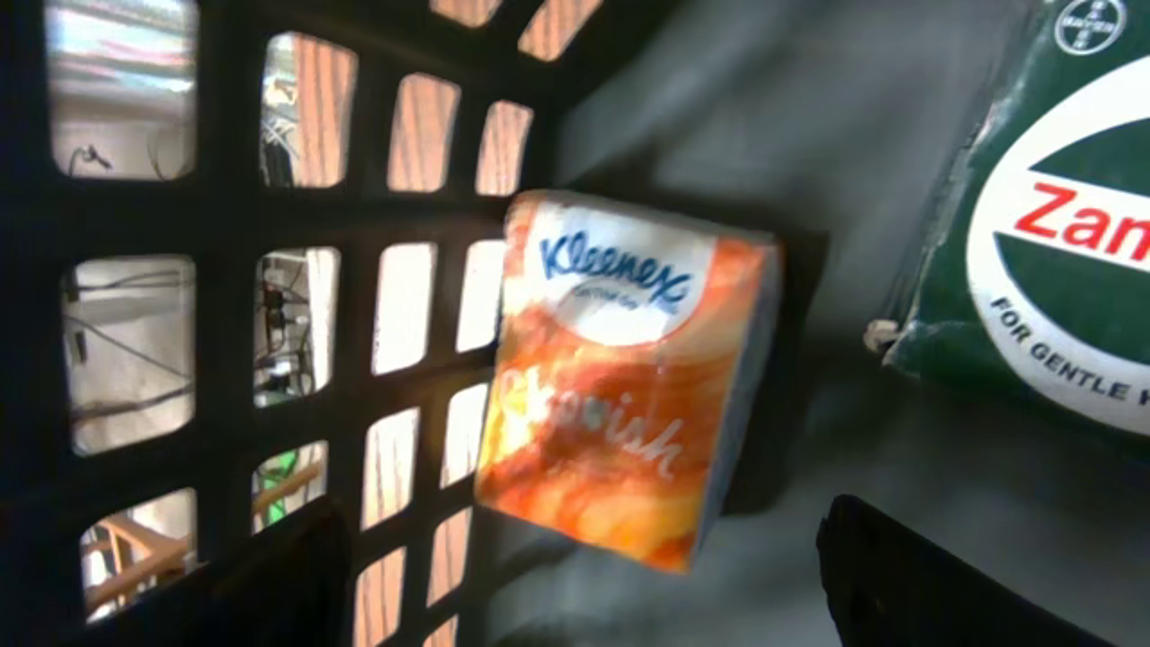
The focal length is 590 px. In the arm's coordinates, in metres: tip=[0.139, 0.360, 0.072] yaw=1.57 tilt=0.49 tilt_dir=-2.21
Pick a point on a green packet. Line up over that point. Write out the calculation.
Green packet: pixel (1028, 320)
Where the gripper would land: (625, 471)
Error right in the image ≈ 0.064 m
Error up in the image ≈ 0.035 m
Image right, in the arm's axes = (cos(yaw), sin(yaw)) = (cos(1.57), sin(1.57)) = (0.001, 1.000)
Image up, in the arm's axes = (-sin(yaw), cos(yaw)) = (-1.000, 0.001)
Move = error right × image right + error up × image up = 0.064 × (0.001, 1.000) + 0.035 × (-1.000, 0.001) = (-0.035, 0.064) m
New position = tip + move = (0.139, 0.360) + (-0.035, 0.064) = (0.104, 0.424) m
Distance to move = √((-0.035)² + 0.064²) = 0.073 m
Lined up before the move (within 0.02 m)? 0.073 ≥ 0.02, so no
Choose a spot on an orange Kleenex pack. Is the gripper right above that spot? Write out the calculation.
Orange Kleenex pack: pixel (640, 286)
Where the gripper would land: (625, 471)
Error right in the image ≈ 0.002 m
Error up in the image ≈ 0.038 m
Image right, in the arm's axes = (cos(yaw), sin(yaw)) = (cos(1.57), sin(1.57)) = (0.001, 1.000)
Image up, in the arm's axes = (-sin(yaw), cos(yaw)) = (-1.000, 0.001)
Move = error right × image right + error up × image up = 0.002 × (0.001, 1.000) + 0.038 × (-1.000, 0.001) = (-0.038, 0.002) m
New position = tip + move = (0.139, 0.360) + (-0.038, 0.002) = (0.101, 0.362) m
Distance to move = √((-0.038)² + 0.002²) = 0.038 m
Lined up (within 0.02 m)? 0.038 ≥ 0.02, so no
